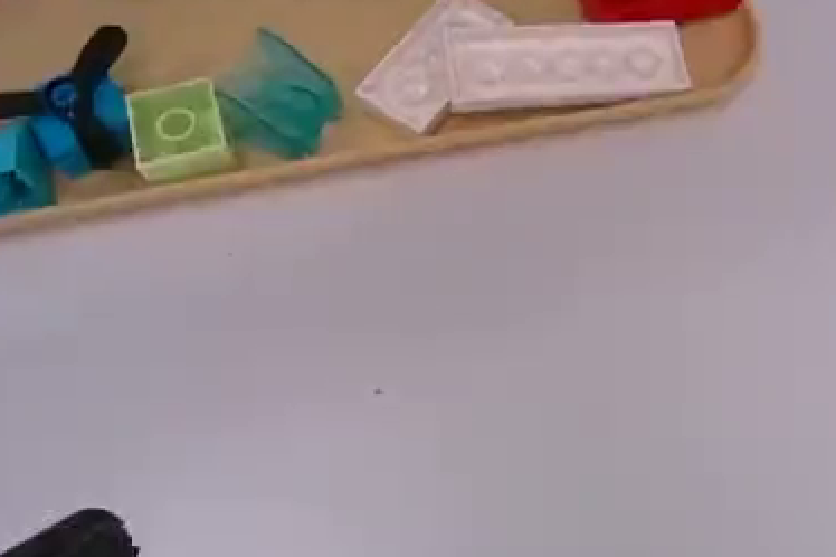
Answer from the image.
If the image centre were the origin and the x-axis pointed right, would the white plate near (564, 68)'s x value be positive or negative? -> positive
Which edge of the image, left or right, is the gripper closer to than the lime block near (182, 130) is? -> right
